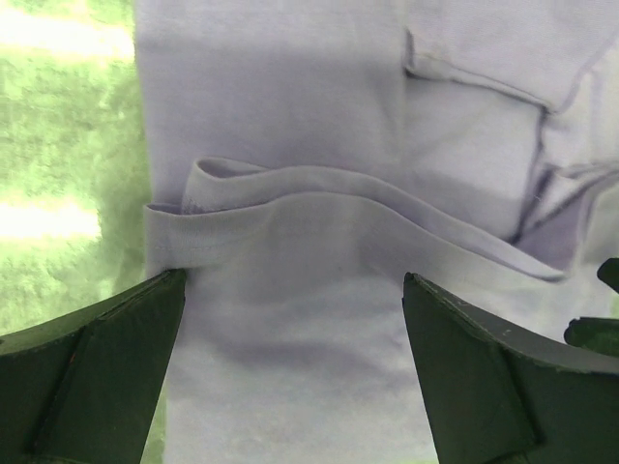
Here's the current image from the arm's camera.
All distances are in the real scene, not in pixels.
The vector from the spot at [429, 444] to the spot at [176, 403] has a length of 146 mm.
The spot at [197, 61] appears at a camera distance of 135 mm.
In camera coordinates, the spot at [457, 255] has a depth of 172 mm.
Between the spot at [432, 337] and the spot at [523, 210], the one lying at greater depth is the spot at [523, 210].
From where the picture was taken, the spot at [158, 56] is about 132 mm away.
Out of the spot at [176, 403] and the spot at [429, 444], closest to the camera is the spot at [176, 403].
